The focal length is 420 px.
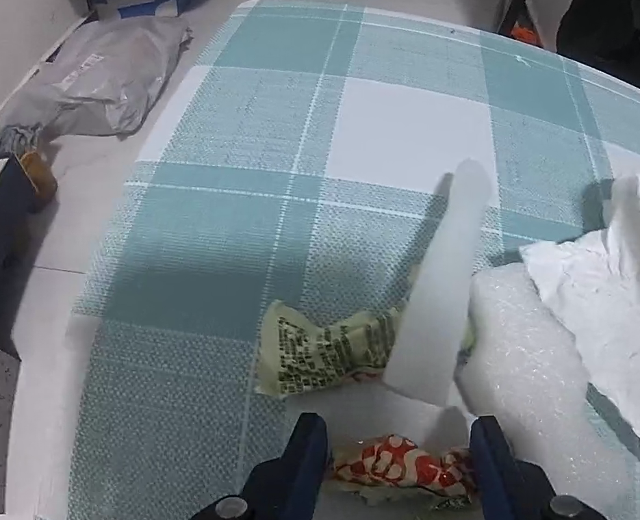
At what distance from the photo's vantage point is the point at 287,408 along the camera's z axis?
0.407ft

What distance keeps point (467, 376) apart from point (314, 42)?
19.2 centimetres

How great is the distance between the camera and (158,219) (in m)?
0.156

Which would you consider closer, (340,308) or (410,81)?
(340,308)

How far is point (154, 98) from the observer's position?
78.9cm

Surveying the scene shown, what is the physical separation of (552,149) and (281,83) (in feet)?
0.452

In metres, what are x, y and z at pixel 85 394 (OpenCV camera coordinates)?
(-0.082, 0.041, 0.123)

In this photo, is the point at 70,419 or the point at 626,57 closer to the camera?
the point at 70,419

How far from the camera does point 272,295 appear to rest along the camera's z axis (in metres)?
0.142

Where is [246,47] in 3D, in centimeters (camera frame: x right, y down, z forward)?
(-4.5, -11.9, 21.3)

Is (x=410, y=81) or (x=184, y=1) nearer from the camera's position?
(x=410, y=81)

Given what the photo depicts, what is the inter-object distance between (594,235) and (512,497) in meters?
0.119

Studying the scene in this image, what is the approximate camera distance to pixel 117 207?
159 mm

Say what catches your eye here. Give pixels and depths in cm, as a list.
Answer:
- red-and-white crumpled wrapper (404, 468): 10.0 cm
- plastic bag (103, 78): 67.5 cm
- yellow-green printed wrapper (322, 355): 12.0 cm
- white foam sheet (520, 352): 11.6 cm
- checked table (274, 146): 17.5 cm
- white strip (445, 297): 11.5 cm

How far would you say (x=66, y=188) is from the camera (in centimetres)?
70.6

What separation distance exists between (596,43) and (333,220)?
0.443 meters

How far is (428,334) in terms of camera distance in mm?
109

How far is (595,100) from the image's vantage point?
21.2cm
